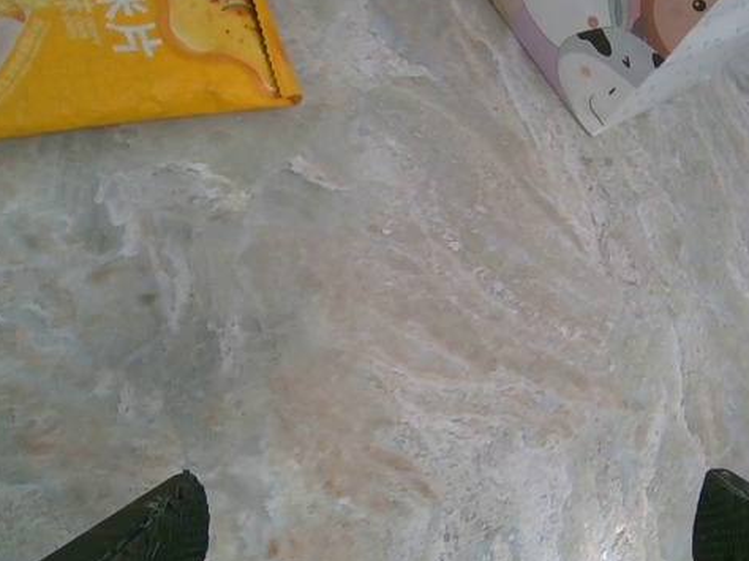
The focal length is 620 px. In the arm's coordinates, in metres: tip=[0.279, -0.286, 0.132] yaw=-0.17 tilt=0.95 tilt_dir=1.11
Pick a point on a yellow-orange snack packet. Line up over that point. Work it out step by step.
Yellow-orange snack packet: pixel (86, 16)
Going straight down, the gripper lands at: (312, 537)
Error right in the picture ≈ -0.099 m
Error up in the picture ≈ 0.171 m
Picture right, in the arm's axes = (cos(yaw), sin(yaw)) = (cos(-0.17), sin(-0.17)) = (0.986, -0.169)
Picture up, in the arm's axes = (-sin(yaw), cos(yaw)) = (0.169, 0.986)
Move = error right · picture right + error up · picture up = -0.099 · (0.986, -0.169) + 0.171 · (0.169, 0.986) = (-0.069, 0.185) m
Goal = tip + move = (0.279, -0.286) + (-0.069, 0.185) = (0.210, -0.101) m
Length of the move = √((-0.069)² + 0.185²) = 0.197 m
Lined up before the move (within 0.02 m)? 0.197 ≥ 0.02, so no
